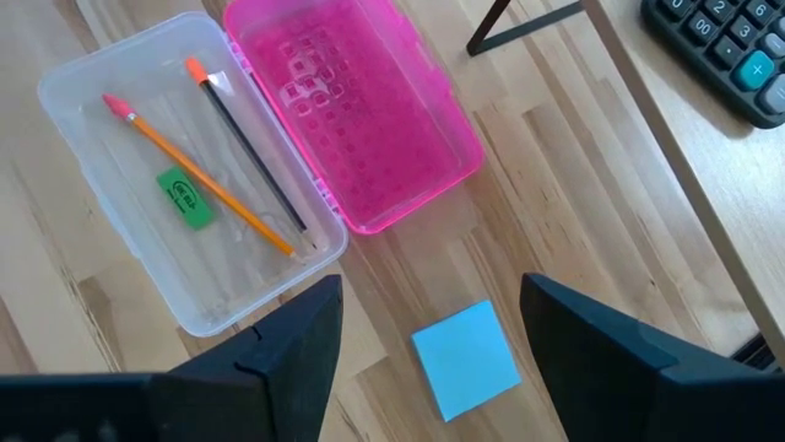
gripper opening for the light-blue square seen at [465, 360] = 8.1 centimetres
